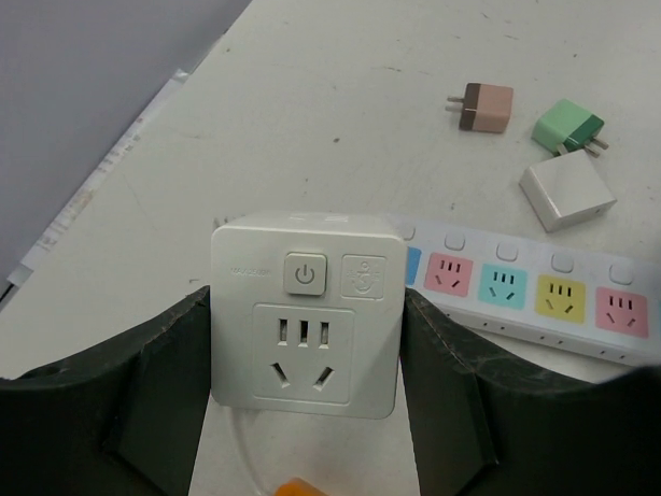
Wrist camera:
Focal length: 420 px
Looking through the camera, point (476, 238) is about 35.6 cm away.
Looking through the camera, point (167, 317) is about 11.0 cm away.
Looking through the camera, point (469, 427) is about 7.3 cm away.
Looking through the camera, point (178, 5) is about 49.9 cm away.
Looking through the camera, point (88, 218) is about 45.7 cm away.
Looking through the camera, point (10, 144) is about 40.1 cm away.
